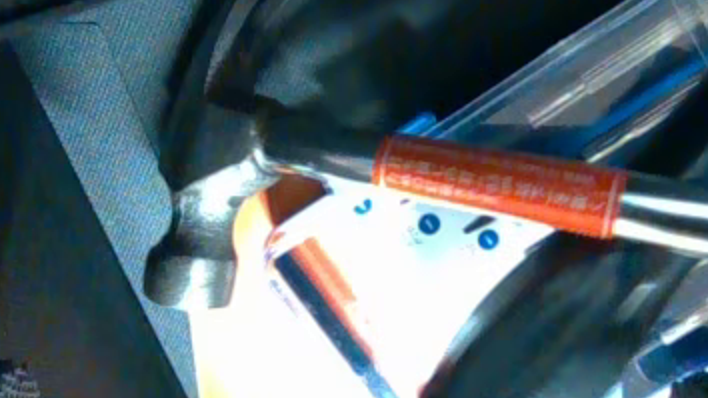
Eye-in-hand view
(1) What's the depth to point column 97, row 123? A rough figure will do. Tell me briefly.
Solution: I'd say 14 centimeters.
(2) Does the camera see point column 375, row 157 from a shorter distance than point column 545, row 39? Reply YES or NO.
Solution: YES.
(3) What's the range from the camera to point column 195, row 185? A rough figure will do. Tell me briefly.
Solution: 11 centimeters.
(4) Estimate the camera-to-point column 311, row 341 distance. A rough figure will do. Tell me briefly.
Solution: Looks like 13 centimeters.
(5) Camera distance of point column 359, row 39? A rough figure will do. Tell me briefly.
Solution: Point column 359, row 39 sits about 13 centimeters away.
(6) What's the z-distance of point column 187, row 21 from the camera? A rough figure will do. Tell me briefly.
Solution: Approximately 13 centimeters.
